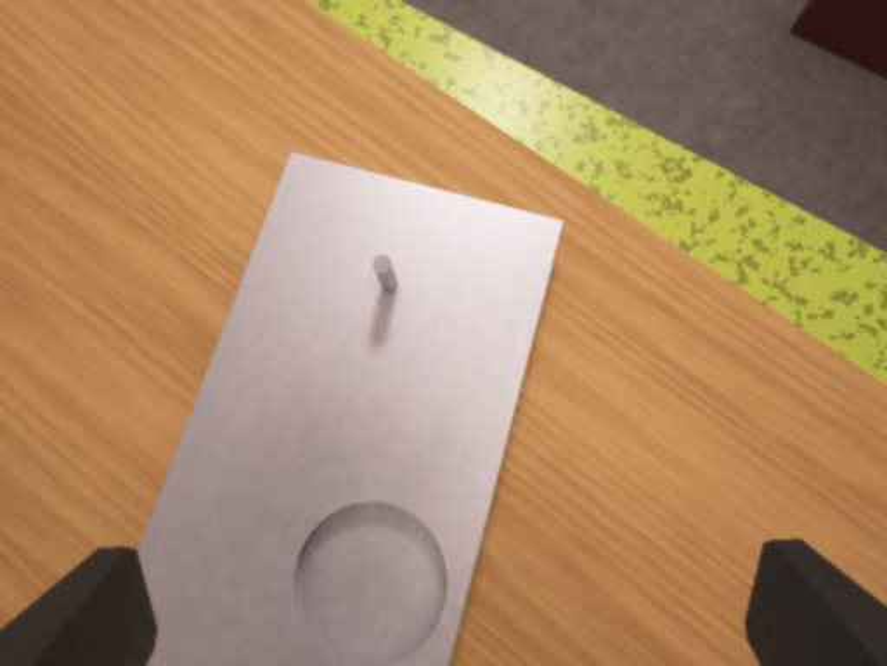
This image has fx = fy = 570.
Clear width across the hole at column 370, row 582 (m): 0.05
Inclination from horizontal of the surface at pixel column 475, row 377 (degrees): 0
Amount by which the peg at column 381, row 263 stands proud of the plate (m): 0.02
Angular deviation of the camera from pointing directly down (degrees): 13
